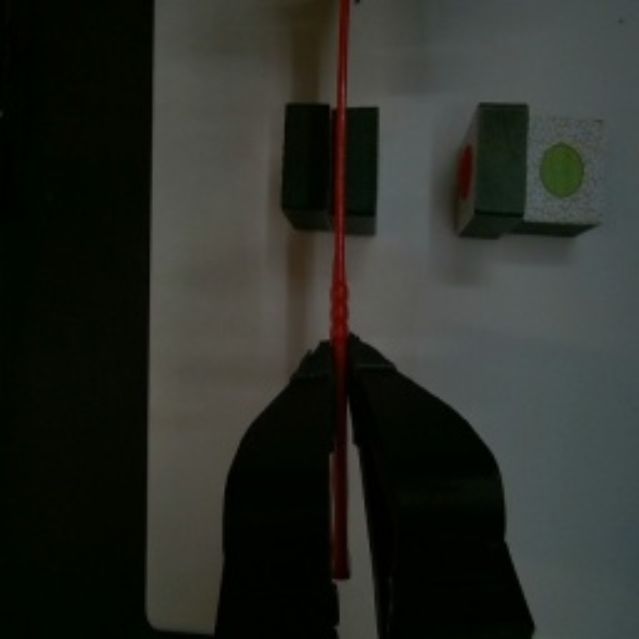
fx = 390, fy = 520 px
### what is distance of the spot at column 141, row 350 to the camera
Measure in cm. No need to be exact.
About 22 cm

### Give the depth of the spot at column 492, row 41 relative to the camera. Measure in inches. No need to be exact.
About 8 in

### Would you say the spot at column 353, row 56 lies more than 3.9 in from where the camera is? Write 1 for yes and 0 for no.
1

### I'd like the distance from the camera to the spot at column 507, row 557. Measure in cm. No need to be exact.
About 7 cm

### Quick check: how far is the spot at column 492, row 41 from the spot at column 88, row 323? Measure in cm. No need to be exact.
About 25 cm

